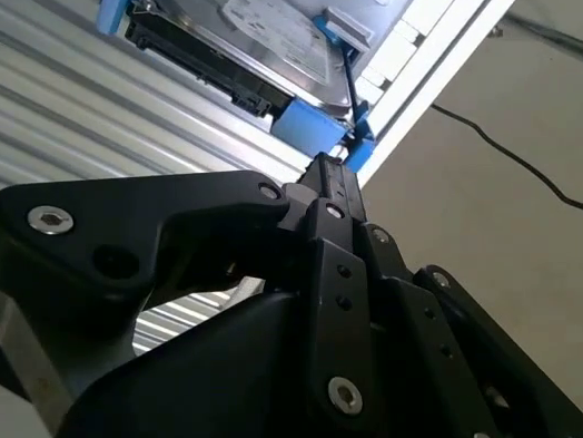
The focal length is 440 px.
Judge whether the disk at (252,32) lies more than 40 cm away from the camera. No
Is the gap between the camera and the point at (17,48) smaller than 70 cm? Yes
Depth reading at the point at (197,419)? Give it in centimetres. 6.2
Tell me the distance between the camera and the point at (539,280). Give it in centimetres. 167.9
